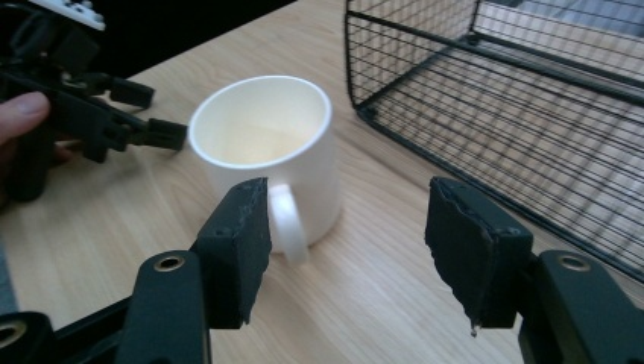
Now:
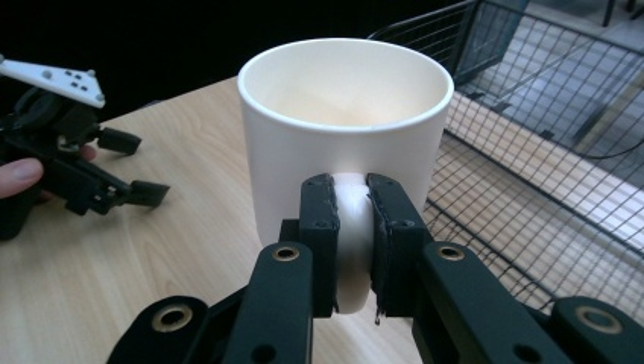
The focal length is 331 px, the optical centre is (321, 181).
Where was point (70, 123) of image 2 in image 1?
[71, 50]
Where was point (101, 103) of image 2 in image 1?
[100, 25]
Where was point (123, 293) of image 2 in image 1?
[155, 235]
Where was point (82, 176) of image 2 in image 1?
[92, 109]
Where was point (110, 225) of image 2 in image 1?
[132, 174]
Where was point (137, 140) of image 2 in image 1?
[150, 90]
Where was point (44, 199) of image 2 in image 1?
[63, 159]
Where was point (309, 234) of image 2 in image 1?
on the gripper
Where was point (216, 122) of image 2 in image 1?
[230, 67]
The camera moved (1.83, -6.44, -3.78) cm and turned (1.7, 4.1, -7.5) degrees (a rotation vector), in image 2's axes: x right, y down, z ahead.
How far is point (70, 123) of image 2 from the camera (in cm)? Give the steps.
In image 1: (71, 50)
Lens distortion: small
Without the rotation = (71, 50) rotated by (-1.7, -4.1, 7.5) degrees = (55, 20)
Disparity in y = 20 - 123 = -103 px
Pixels from centre = 20 - 181 = -161 px
Depth = (focal length * move down - pixels from centre * move ahead) / disparity = (331 * (-6.44) - (-161) * (-3.78)) / (-103) = (-2131.64 - 608.58) / (-103) = -2740.22 / (-103) = 26.6 cm
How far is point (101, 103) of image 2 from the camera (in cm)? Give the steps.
In image 1: (100, 25)
Lens distortion: small
Without the rotation = (100, 25) rotated by (-1.7, -4.1, 7.5) degrees = (91, 0)
Disparity in y = 0 - 103 = -103 px
Pixels from centre = 0 - 181 = -181 px
Depth = (focal length * move down - pixels from centre * move ahead) / disparity = (331 * (-6.44) - (-181) * (-3.78)) / (-103) = (-2131.64 - 684.18) / (-103) = -2815.82 / (-103) = 27.3 cm
